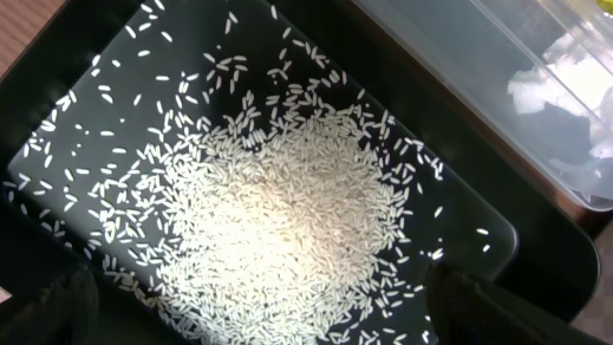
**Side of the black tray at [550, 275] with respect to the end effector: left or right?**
For the black tray at [550, 275], it's right.

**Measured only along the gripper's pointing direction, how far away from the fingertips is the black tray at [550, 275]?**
Around 78 millimeters forward.

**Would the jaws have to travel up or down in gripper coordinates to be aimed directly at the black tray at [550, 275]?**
It's down in the gripper's frame.

